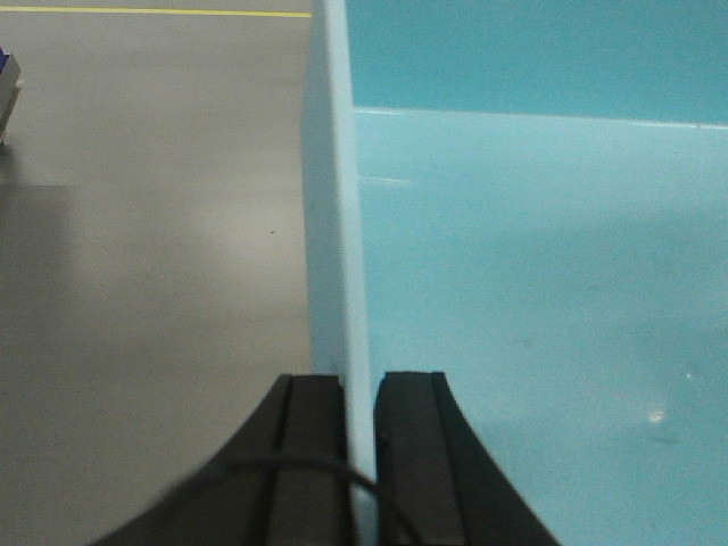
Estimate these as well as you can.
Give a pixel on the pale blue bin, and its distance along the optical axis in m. (512, 286), 0.213 m
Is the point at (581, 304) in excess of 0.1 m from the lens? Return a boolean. true
